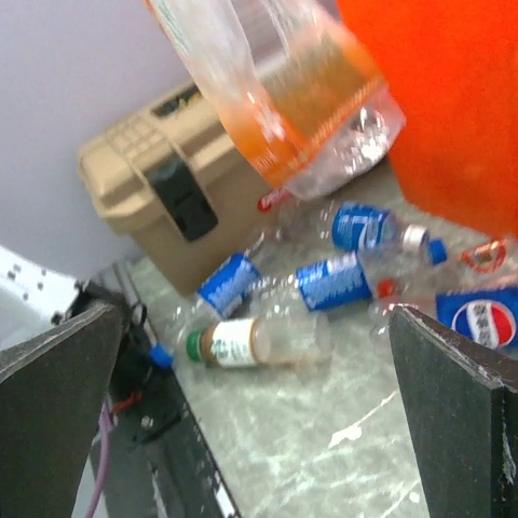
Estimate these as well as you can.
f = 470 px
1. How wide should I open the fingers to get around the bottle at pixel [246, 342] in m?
0.053
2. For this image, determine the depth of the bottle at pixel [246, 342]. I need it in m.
0.520
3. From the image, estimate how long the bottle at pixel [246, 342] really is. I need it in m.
0.173
